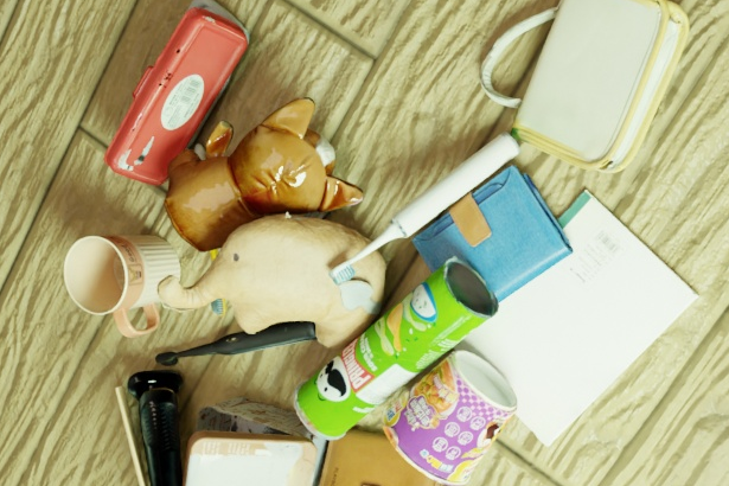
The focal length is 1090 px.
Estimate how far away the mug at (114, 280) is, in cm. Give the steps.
Edge pixels: (62, 273), (180, 273)
True size across the view ≈ 12.9 cm
Size in pixels = 180 - 62 = 118 px
Depth = focal length · true size / size in pixels = 1090 · 12.9 / 118 = 119.2 cm
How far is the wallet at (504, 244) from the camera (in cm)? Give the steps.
Edge pixels: (427, 267), (538, 188)
True size across the view ≈ 13.3 cm
Size in pixels = √((538 - 427)² + (267 - 188)²) = 136 px
Depth = focal length · true size / size in pixels = 1090 · 13.3 / 136 = 106.6 cm
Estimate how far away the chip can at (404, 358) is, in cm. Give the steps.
Edge pixels: (303, 425), (483, 278)
True size across the view ≈ 23.2 cm
Size in pixels = √((483 - 303)² + (425 - 278)²) = 232 px
Depth = focal length · true size / size in pixels = 1090 · 23.2 / 232 = 109.0 cm
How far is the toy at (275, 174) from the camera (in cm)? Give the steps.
Edge pixels: (164, 208), (335, 153)
True size across the view ≈ 18.4 cm
Size in pixels = √((335 - 164)² + (208 - 153)²) = 180 px
Depth = focal length · true size / size in pixels = 1090 · 18.4 / 180 = 111.4 cm
